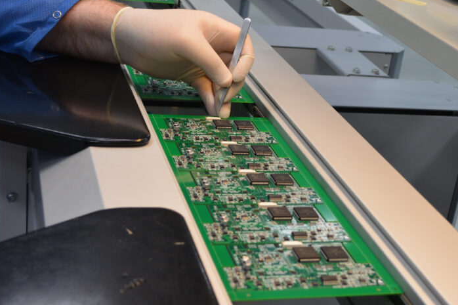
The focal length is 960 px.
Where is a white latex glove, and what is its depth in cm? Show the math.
Location: (184, 50)
Opposite edges: (113, 21), (246, 74)
Size in the image = √((246 - 113)² + (74 - 21)²) = 143 px
True size ≈ 14.0 cm
Distance from the camera = focal length · true size / size in the image = 960 · 14.0 / 143 = 94.0 cm
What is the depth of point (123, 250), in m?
0.695
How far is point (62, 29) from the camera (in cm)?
99.4
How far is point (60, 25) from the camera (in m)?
0.992
